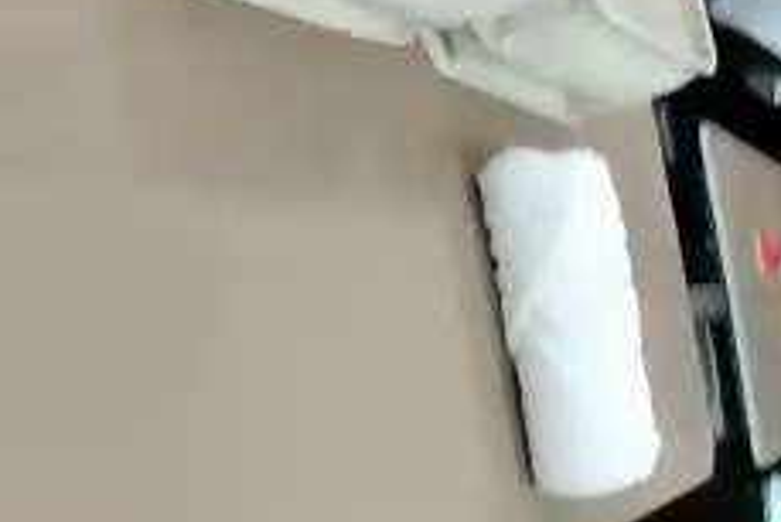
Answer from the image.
teleop here, will the white towel fit between the pads at 200 mm open? Write 1 for yes and 0 for no.

1

how long the white towel is, in millimeters? Just the number.

210

